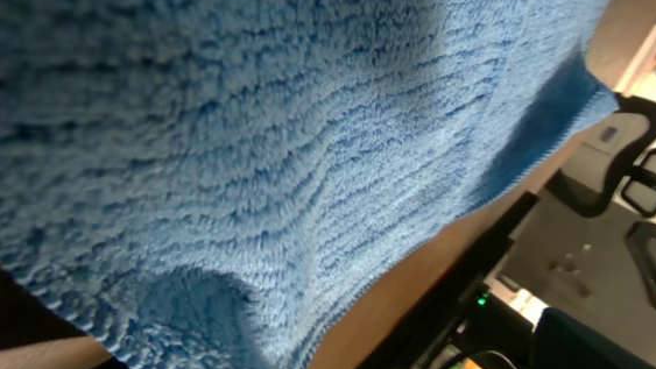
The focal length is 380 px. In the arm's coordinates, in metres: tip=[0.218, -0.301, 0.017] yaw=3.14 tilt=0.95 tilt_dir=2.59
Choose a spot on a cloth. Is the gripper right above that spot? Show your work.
Cloth: at (259, 127)
Spot straight below the gripper: (308, 271)
Offset right in the image ≈ 0.000 m
Offset up in the image ≈ 0.050 m
Image right, in the arm's axes = (cos(yaw), sin(yaw)) = (cos(3.14), sin(3.14)) = (-1.000, 0.002)
Image up, in the arm's axes = (-sin(yaw), cos(yaw)) = (-0.002, -1.000)
Move = offset right × image right + offset up × image up = 0.000 × (-1.000, 0.002) + 0.050 × (-0.002, -1.000) = (0.000, -0.050) m
Target = tip + move = (0.218, -0.301) + (0.000, -0.050) = (0.218, -0.351) m
Length of the move = √(0.000² + (-0.050)²) = 0.050 m
Lined up (within 0.02 m)? 0.050 ≥ 0.02, so no
